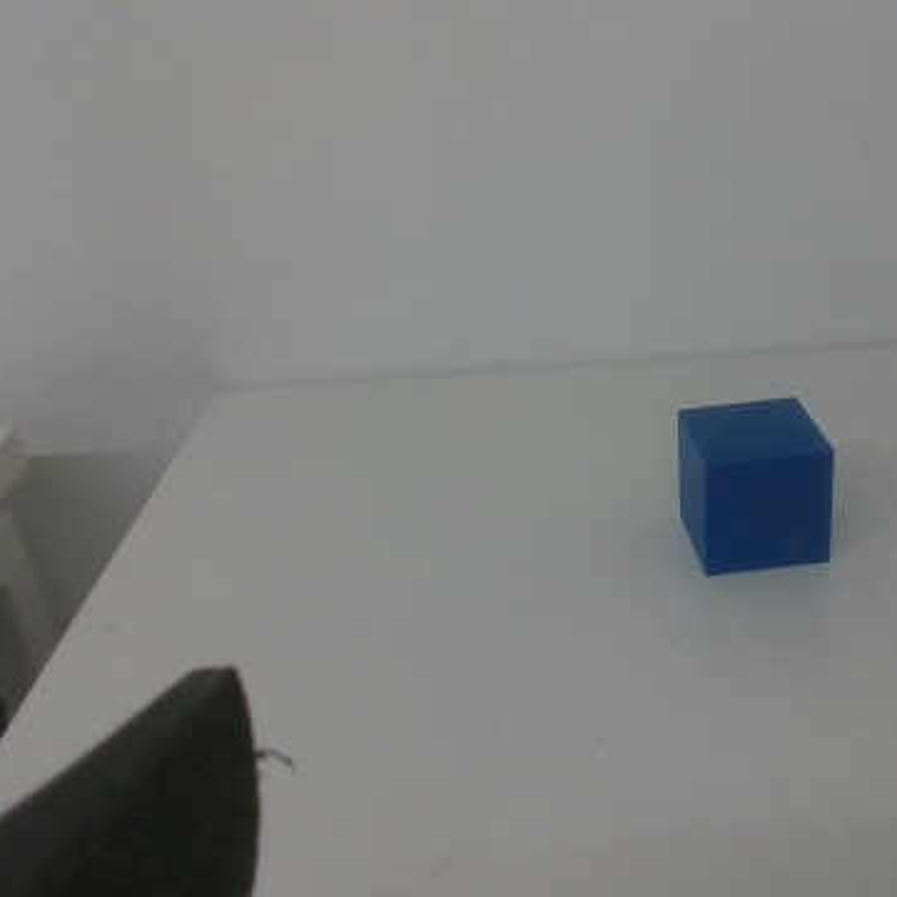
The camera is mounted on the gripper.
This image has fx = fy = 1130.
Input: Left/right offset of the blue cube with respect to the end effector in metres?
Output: Right by 0.067m.
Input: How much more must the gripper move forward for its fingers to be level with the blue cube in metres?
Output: Around 0.295m.
